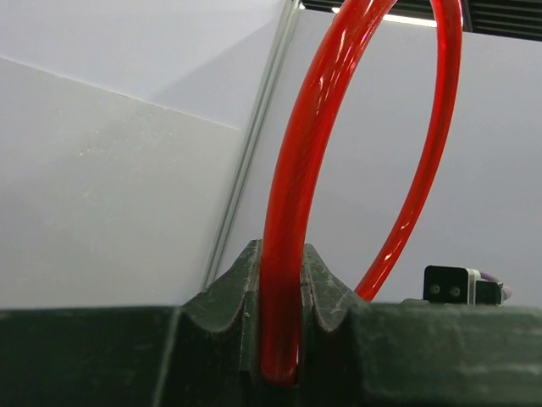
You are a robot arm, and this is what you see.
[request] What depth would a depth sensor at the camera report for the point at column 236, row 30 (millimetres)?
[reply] The depth is 858 mm.
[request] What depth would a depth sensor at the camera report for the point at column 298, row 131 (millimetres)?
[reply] The depth is 100 mm.
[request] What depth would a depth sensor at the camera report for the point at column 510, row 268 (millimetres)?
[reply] The depth is 695 mm.
